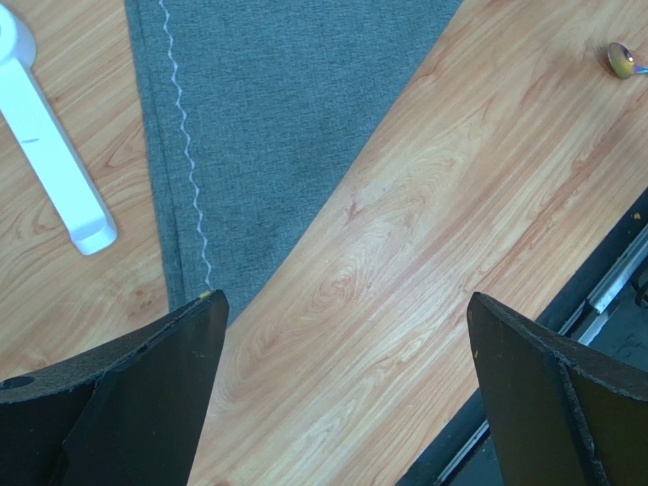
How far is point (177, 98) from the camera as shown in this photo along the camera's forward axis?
15.18 inches

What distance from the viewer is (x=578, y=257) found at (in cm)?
43.3

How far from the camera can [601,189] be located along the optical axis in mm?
443

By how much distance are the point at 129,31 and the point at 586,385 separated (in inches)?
16.90

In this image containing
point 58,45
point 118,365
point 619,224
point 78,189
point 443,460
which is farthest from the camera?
point 619,224

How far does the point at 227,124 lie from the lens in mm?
390

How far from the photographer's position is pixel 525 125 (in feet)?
1.427

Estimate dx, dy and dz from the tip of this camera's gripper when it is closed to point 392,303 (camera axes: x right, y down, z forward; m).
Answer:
(0.056, 0.035, 0.253)

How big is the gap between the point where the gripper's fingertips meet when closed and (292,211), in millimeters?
251

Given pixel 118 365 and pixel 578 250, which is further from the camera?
pixel 578 250

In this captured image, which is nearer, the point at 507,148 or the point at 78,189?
the point at 78,189

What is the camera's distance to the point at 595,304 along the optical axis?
1.419 feet

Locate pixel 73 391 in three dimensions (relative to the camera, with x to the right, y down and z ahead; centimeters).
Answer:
(-3.9, 2.3, 6.9)

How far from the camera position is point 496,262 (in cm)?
42.0

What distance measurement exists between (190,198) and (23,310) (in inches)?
6.15

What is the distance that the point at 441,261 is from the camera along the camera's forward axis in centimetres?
41.2

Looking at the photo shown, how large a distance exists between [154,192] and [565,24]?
448 millimetres

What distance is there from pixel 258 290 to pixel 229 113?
158mm

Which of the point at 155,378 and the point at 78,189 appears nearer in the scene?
the point at 155,378

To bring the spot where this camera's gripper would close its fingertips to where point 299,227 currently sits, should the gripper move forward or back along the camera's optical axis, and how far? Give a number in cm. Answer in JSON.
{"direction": "forward", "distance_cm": 24.3}

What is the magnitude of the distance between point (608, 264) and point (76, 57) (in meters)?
0.546

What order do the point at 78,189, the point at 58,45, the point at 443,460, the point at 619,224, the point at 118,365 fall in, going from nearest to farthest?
the point at 118,365 < the point at 78,189 < the point at 58,45 < the point at 443,460 < the point at 619,224

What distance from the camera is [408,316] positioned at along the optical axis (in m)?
0.404

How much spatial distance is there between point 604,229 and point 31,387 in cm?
50.4

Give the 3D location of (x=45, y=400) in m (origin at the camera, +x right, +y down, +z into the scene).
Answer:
(-0.039, 0.022, 0.063)

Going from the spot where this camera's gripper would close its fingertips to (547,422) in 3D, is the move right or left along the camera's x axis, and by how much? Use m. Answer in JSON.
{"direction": "right", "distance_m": 0.038}

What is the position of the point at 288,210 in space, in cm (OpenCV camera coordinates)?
(-3.1, -2.9, 39.2)
